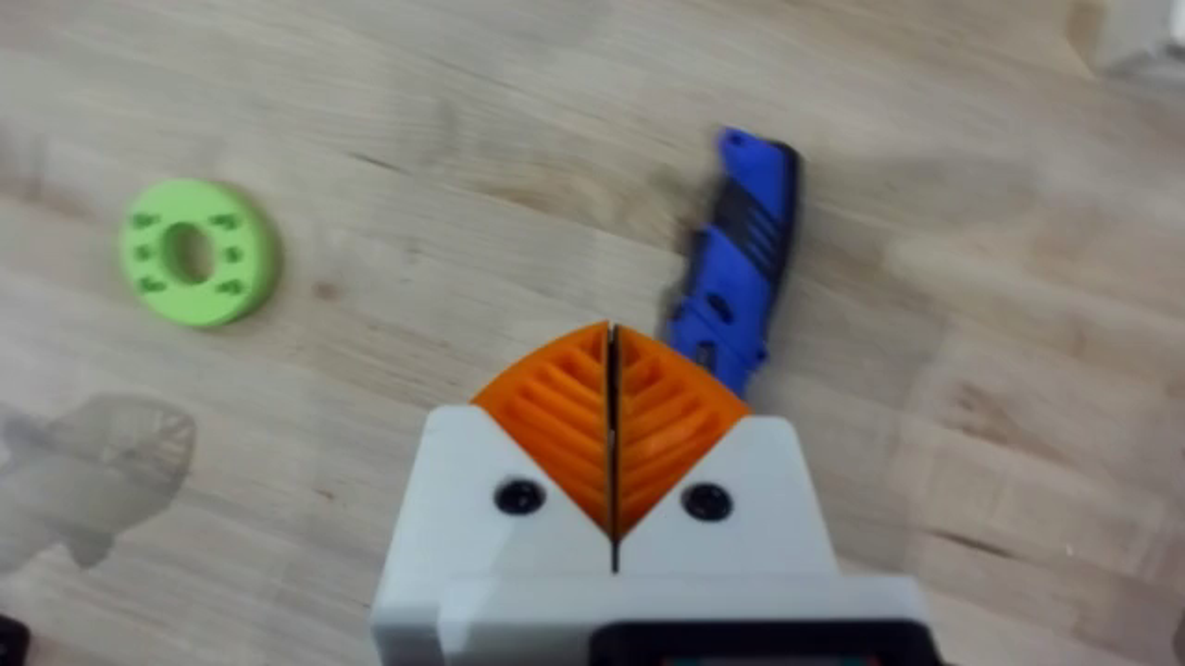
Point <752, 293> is 36 mm above the table.
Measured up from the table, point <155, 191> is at 19 mm.
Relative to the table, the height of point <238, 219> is 20 mm.
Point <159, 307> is 18 mm above the table.
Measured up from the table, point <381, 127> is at 0 mm.
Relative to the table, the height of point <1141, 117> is 0 mm.
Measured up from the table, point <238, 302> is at 19 mm.
